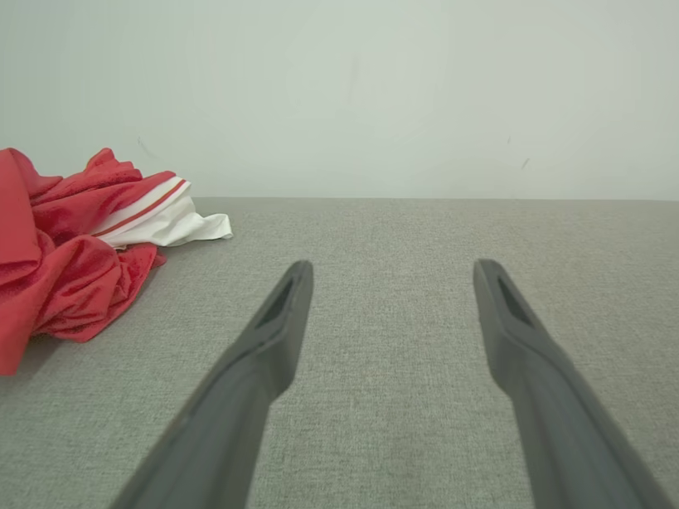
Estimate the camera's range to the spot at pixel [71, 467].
~21.8 cm.
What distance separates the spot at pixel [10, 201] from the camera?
~29.3 cm.
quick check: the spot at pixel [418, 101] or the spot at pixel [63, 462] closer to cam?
The spot at pixel [63, 462].
